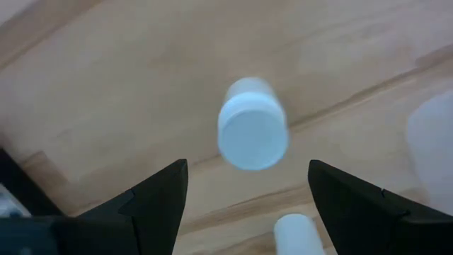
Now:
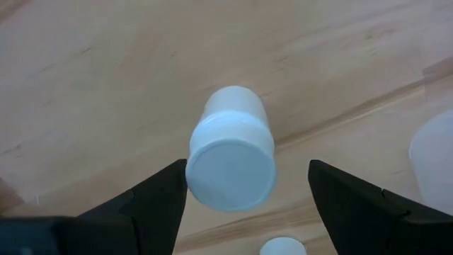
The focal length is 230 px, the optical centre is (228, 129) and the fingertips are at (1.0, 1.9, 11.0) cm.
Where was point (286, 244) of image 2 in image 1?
[297, 219]
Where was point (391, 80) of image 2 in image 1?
[386, 70]
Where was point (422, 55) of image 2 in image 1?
[412, 49]
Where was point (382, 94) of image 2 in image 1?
[377, 83]
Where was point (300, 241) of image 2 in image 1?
[310, 218]
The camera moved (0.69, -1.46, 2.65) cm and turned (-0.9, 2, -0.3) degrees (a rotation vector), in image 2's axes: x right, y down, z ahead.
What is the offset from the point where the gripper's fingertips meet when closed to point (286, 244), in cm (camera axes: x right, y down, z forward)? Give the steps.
Match in image 1: (297, 219)
Lens distortion: small
Corrected for the turn = (297, 219) rotated by (0.9, -2, 0.3) degrees = (288, 214)
Shift in y = 214 - 244 = -30 px
Pixels from centre = 214 - 129 = 85 px
Depth = (focal length * move down - pixels from centre * move ahead) / shift = (230 * (-1.46) - 85 * 2.65) / (-30) = (-335.8 - 225.25) / (-30) = -561.05 / (-30) = 18.7 cm
Right of the camera = (x - centre x) * depth / focal length = (286 - 228) * 18.7 / 230 = 4.7 cm
Down from the camera = (y - centre y) * depth / focal length = (244 - 129) * 18.7 / 230 = 9.3 cm
From the fingertips = (right, down, depth) - fingertips = (4.7, 9.3, 18.7) - (1.0, 1.9, 11.0) = (3.7, 7.4, 7.7) cm
Between the fingers? no
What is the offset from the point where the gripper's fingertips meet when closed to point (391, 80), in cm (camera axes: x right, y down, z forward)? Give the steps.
Match in image 1: (386, 70)
Lens distortion: small
Corrected for the turn = (386, 70) rotated by (0.9, -2, 0.3) degrees = (375, 68)
Shift in x = 375 - 391 = -16 px
Pixels from centre = 375 - 228 = 147 px
Depth = (focal length * move right - pixels from centre * move ahead) / shift = (230 * 0.69 - 147 * 2.65) / (-16) = (158.7 - 389.55) / (-16) = -230.85 / (-16) = 14.4 cm
Right of the camera ≈ 10.4 cm
Down from the camera ≈ -3.1 cm
From the fingertips = (right, down, depth) - fingertips = (10.4, -3.1, 14.4) - (1.0, 1.9, 11.0) = (9.4, -5.0, 3.4) cm
Between the fingers? no
